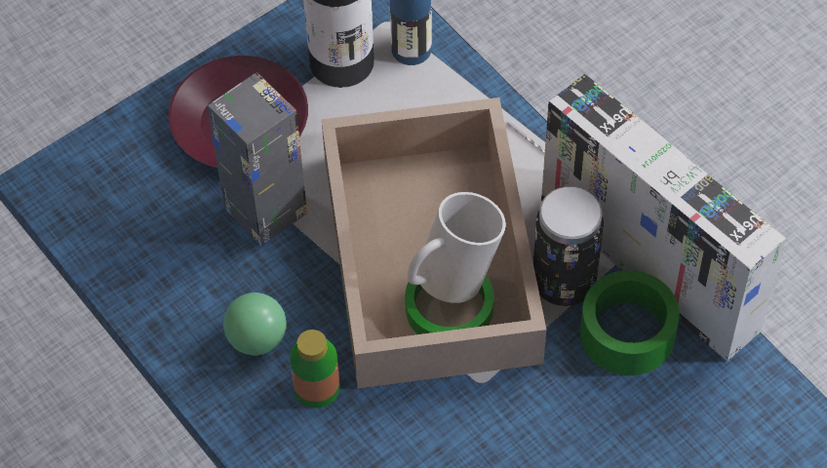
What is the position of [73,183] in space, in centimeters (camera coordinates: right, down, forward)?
(-38.5, -5.7, 229.2)

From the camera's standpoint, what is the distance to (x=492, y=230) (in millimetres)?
2139

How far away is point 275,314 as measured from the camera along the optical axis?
2.132m

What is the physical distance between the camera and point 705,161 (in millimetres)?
3240

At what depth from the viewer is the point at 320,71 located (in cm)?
234.6

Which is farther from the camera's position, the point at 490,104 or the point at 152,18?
the point at 152,18

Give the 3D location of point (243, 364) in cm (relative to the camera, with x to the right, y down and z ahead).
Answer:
(-18.2, 13.9, 216.6)

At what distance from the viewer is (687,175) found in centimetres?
205.8

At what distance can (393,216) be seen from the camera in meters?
2.259

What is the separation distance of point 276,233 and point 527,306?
0.307 m

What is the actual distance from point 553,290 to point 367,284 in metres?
0.205

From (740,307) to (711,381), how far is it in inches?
4.73

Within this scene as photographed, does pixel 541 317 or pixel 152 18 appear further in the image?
pixel 152 18

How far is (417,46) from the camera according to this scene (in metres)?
2.345

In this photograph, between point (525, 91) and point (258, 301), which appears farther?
point (525, 91)

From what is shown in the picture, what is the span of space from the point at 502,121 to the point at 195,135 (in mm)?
357

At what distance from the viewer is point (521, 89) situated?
3320 mm
